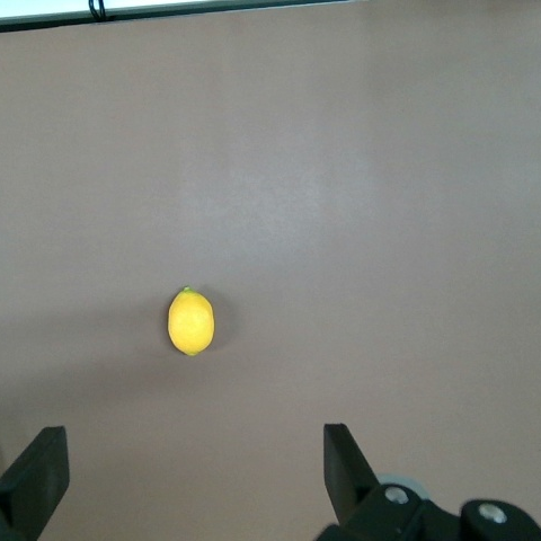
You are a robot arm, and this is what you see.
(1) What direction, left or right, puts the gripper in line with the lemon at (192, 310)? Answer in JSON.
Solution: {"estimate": "left"}
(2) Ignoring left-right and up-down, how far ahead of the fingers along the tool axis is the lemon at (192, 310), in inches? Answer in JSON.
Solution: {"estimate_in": 16.0}
